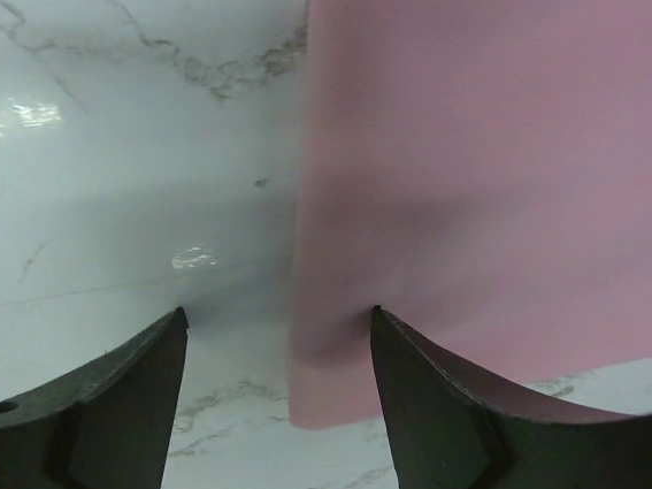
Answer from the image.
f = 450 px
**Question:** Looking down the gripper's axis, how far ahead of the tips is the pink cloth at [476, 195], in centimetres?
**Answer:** It's 2.7cm.

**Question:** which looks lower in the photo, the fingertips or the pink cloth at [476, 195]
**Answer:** The fingertips are lower in the photo.

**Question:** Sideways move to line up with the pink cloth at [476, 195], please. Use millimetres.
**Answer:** It comes to 64mm right.

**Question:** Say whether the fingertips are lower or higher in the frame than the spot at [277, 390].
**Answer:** The fingertips are higher in the frame.

